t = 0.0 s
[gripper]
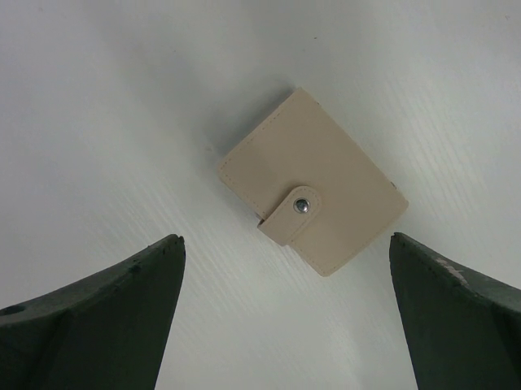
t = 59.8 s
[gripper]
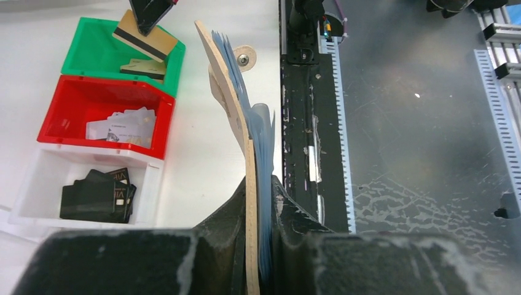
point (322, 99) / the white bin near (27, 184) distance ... 20 inches
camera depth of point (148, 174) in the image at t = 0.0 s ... 9 inches
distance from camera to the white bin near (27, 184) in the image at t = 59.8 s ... 15 inches
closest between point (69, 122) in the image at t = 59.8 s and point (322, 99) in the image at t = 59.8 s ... Point (69, 122) in the image at t = 59.8 s
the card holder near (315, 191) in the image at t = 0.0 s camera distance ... 8 inches
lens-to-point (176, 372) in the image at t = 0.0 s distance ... 11 inches
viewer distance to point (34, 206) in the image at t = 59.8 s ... 16 inches
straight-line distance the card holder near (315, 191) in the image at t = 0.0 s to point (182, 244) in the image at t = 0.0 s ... 4 inches
